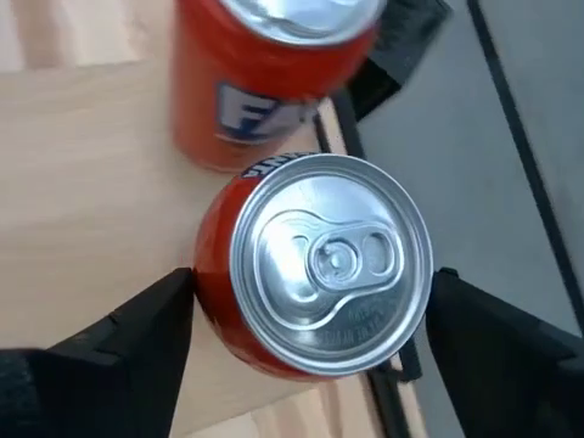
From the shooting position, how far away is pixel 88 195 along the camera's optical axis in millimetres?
192

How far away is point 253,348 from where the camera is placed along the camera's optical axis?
3.63 inches

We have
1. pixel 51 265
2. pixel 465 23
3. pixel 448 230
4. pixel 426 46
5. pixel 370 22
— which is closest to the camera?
pixel 370 22

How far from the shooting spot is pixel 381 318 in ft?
0.316

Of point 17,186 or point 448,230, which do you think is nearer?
point 17,186

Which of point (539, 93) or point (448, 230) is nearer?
point (448, 230)

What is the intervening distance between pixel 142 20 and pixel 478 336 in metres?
0.377

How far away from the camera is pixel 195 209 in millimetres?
208

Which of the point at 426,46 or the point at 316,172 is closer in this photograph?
the point at 316,172

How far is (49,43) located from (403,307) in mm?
363

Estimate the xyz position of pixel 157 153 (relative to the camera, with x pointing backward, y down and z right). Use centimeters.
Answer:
(-20.6, -3.5, -7.1)

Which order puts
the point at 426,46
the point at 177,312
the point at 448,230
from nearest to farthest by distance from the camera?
the point at 177,312
the point at 426,46
the point at 448,230

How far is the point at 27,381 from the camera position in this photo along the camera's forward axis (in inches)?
1.57

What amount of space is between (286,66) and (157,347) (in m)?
0.080

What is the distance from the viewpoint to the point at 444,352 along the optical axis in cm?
10.0

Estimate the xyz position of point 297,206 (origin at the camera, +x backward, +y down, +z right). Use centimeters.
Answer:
(-9.7, -0.3, 0.1)

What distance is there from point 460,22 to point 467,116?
402 millimetres

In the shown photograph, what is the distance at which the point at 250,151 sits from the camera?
0.172 metres

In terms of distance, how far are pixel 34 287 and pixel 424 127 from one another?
4.699 feet

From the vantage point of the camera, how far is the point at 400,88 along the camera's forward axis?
2.538 feet

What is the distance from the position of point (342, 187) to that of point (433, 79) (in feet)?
5.121

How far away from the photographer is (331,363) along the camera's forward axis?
91 millimetres

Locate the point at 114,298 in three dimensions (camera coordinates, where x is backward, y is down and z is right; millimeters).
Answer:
(-189, 39, -87)
